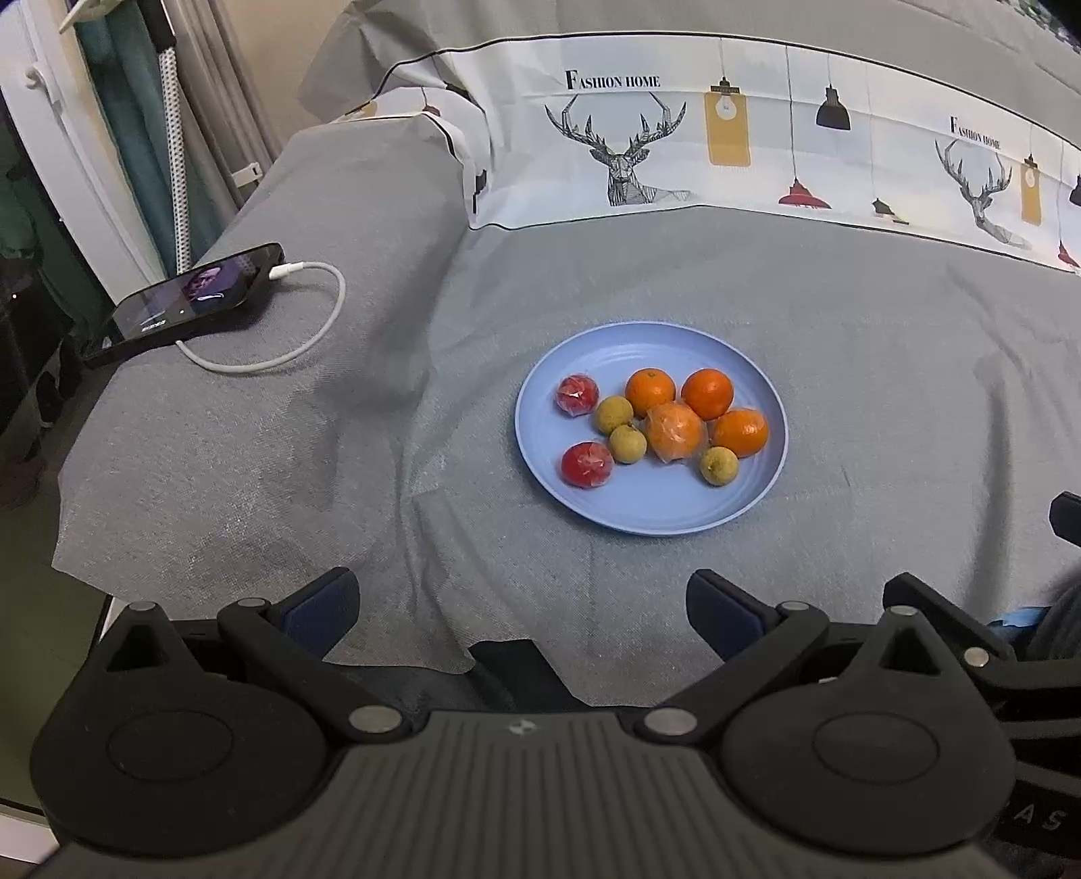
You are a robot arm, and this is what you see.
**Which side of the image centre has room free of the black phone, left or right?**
right

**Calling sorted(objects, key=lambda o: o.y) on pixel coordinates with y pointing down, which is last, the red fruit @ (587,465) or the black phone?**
the red fruit

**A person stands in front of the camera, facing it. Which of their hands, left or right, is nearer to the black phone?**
right

